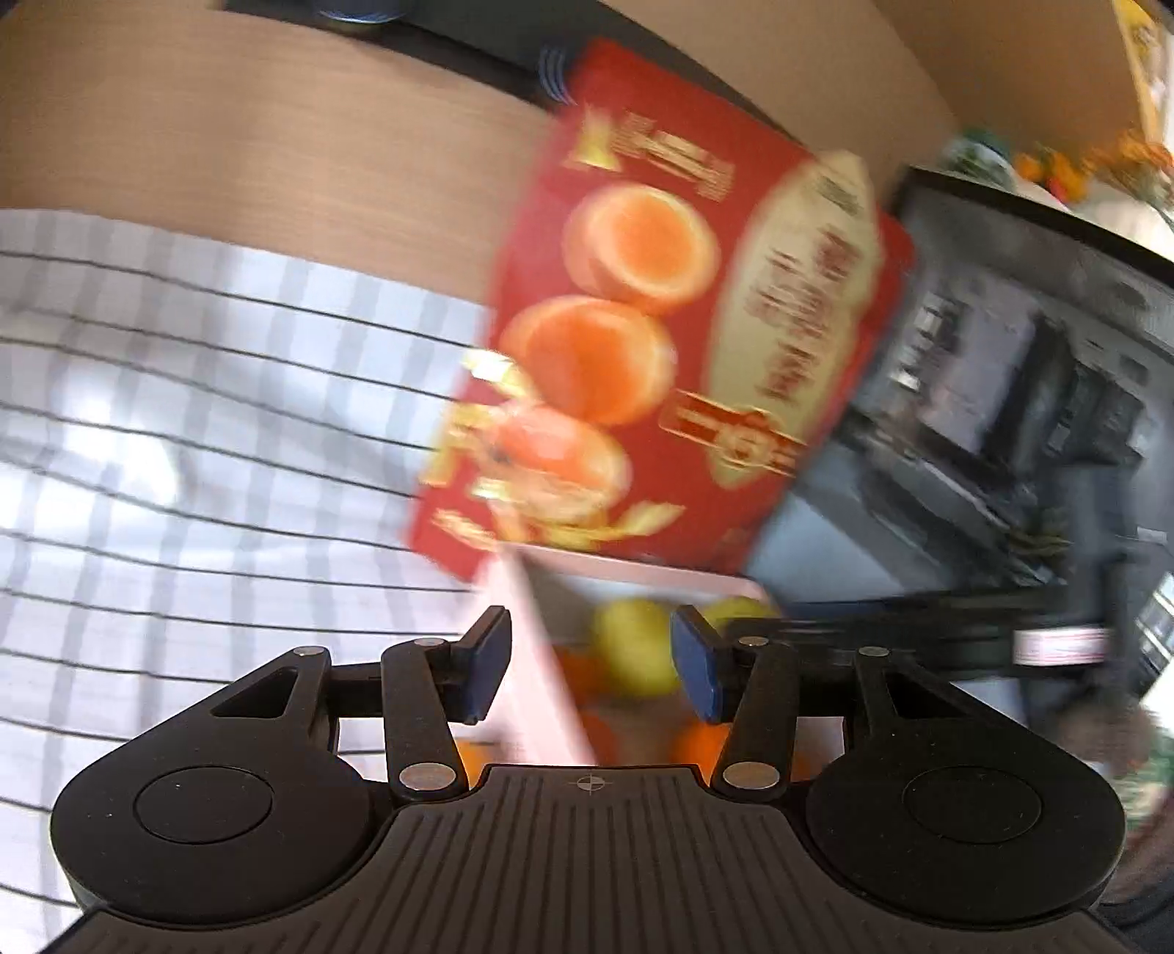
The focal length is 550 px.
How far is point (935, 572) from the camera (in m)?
0.361
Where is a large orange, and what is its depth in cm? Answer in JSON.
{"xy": [637, 246], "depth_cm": 28.1}
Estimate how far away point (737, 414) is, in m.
0.335
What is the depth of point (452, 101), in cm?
26.9
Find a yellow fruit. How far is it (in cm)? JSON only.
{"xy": [629, 630], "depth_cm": 29.5}
